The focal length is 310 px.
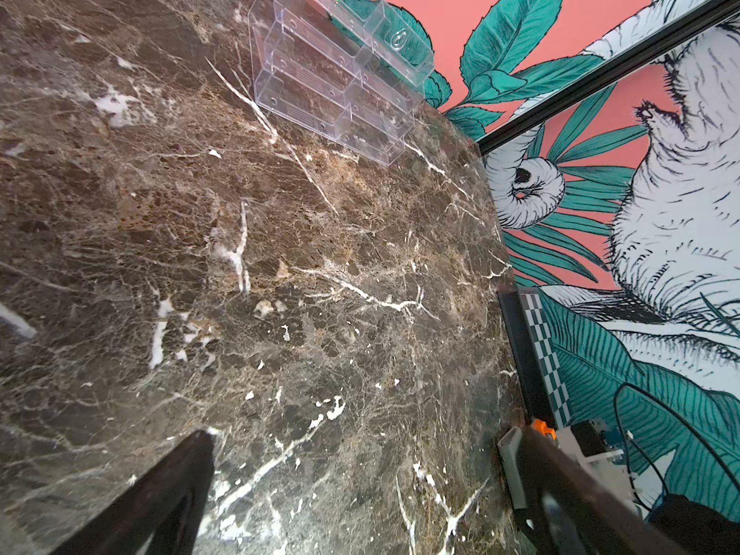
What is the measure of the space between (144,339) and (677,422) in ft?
2.704

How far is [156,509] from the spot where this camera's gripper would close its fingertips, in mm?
51

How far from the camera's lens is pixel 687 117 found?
587 millimetres

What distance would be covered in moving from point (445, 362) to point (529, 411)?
25.7 cm

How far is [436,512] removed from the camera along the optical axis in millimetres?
323

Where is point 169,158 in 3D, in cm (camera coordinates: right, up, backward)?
(-14.3, 7.9, -21.5)

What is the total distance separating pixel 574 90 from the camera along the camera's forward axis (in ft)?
2.268

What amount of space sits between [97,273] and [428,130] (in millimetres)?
531

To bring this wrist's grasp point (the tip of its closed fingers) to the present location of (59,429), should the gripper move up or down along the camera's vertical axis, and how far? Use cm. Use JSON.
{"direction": "down", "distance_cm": 2.0}

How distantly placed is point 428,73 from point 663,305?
1.953ft

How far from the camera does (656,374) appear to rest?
1.987 ft

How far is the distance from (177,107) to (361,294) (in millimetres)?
216

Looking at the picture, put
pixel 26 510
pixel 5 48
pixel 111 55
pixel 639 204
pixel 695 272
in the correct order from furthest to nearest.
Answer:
pixel 639 204
pixel 695 272
pixel 111 55
pixel 5 48
pixel 26 510

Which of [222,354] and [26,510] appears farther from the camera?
[222,354]

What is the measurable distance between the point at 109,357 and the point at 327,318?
0.155 meters

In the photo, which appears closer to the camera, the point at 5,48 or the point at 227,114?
the point at 5,48

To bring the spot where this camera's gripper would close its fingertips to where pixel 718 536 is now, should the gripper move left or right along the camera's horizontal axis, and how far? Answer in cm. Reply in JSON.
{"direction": "right", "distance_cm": 24.4}

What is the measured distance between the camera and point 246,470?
0.666 feet

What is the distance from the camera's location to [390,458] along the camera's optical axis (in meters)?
0.294

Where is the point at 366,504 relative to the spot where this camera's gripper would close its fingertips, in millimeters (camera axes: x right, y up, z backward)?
(0, -127, -167)

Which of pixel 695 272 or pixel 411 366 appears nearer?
pixel 411 366

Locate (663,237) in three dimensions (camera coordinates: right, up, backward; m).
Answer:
(0.554, 0.071, -0.603)

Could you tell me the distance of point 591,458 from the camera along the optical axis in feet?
1.119

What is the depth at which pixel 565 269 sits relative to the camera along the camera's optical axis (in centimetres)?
70.9

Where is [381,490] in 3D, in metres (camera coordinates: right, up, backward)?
(0.009, -0.174, -0.278)

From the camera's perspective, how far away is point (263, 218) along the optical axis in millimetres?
260

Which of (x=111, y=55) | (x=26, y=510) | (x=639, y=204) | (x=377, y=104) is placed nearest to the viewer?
(x=26, y=510)
